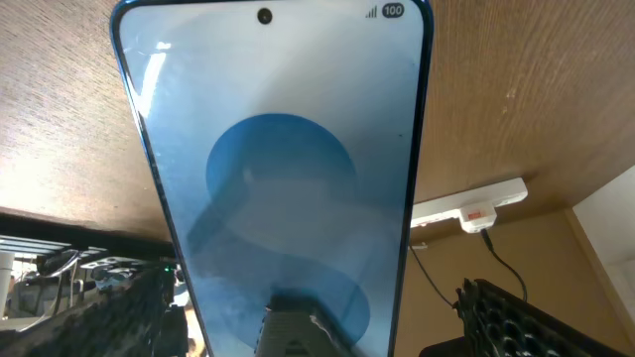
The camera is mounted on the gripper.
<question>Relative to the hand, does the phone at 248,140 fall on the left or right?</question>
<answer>left</answer>
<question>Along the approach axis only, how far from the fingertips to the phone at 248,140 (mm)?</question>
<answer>12</answer>
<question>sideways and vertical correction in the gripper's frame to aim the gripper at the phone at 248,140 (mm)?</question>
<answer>left 18; up 43</answer>
